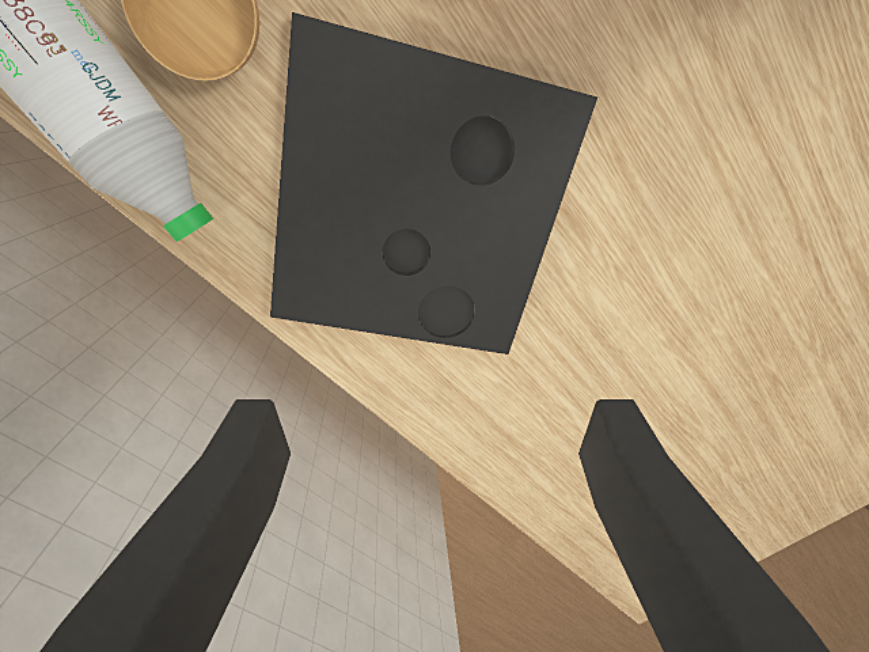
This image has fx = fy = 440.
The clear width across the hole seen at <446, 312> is 4.9cm.
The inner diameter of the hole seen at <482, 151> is 4.8cm.
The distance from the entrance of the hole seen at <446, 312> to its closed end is 0.4cm.
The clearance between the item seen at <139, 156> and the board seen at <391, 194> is 4.3cm.
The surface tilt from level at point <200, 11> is 0°.
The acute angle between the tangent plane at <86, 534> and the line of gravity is 0°.
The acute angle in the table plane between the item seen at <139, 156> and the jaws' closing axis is 62°.
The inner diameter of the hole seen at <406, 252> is 3.9cm.
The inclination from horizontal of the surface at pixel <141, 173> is 35°.
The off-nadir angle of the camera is 28°.
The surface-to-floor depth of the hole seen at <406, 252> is 0.8cm.
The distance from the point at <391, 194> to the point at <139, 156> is 16.0cm.
